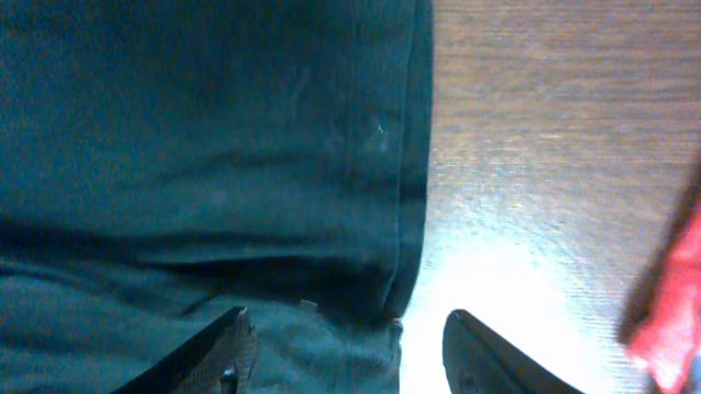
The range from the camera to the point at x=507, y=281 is 6.4 inches.
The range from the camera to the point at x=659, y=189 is 5.8 inches.
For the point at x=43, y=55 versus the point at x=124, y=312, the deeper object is the point at x=124, y=312.
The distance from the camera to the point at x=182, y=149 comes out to 6.1 inches.
